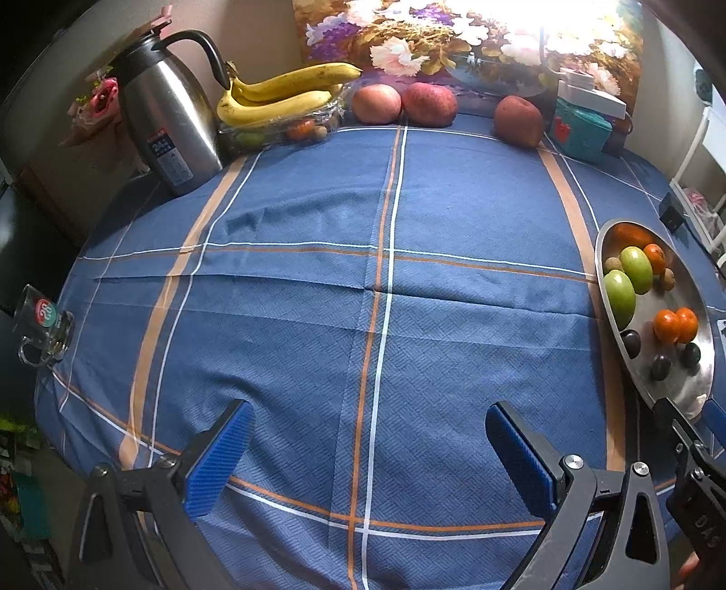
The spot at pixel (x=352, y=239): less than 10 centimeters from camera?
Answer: no
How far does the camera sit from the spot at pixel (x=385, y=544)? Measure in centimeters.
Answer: Somewhere near 14.0 centimeters.
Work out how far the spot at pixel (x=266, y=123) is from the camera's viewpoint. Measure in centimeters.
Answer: Looks like 28.4 centimeters.
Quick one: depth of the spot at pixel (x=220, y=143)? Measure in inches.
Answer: About 12.3 inches.
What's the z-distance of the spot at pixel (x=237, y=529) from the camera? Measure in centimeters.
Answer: Around 14.7 centimeters.
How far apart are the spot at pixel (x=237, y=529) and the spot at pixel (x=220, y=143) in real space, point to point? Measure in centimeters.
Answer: Roughly 46.8 centimeters in a straight line.
